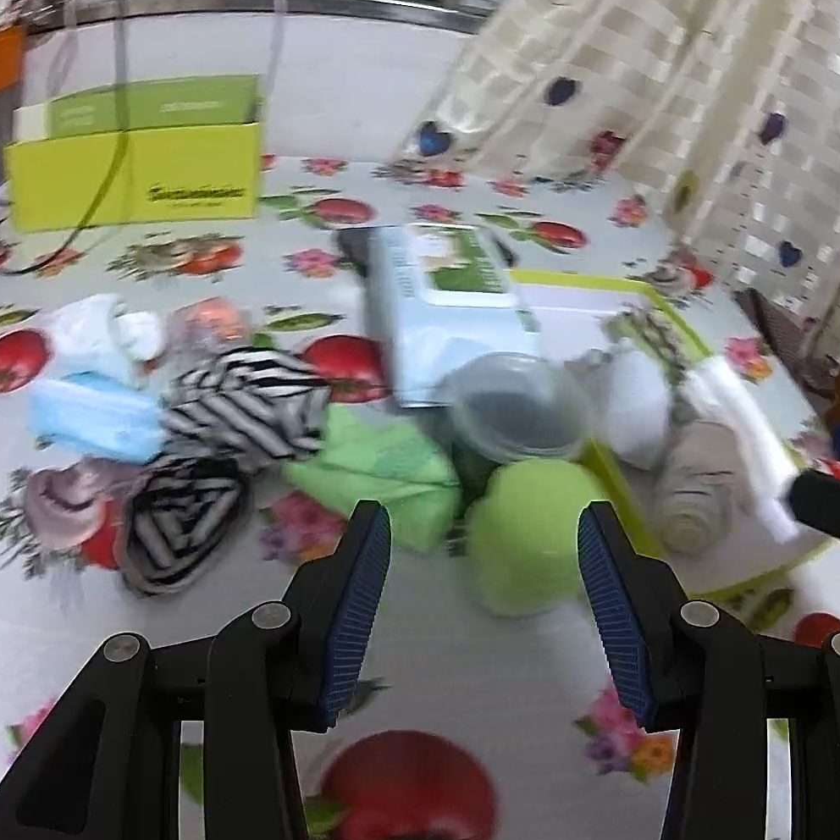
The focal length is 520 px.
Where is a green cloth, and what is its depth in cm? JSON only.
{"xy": [395, 466], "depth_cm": 24.6}
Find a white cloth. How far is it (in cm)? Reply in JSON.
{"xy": [767, 23], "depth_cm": 49.9}
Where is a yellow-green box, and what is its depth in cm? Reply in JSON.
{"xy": [202, 172], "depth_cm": 40.2}
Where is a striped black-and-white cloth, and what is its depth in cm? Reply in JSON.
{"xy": [245, 412], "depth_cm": 23.7}
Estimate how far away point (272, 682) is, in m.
0.063
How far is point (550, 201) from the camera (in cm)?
65.7
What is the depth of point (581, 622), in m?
0.226
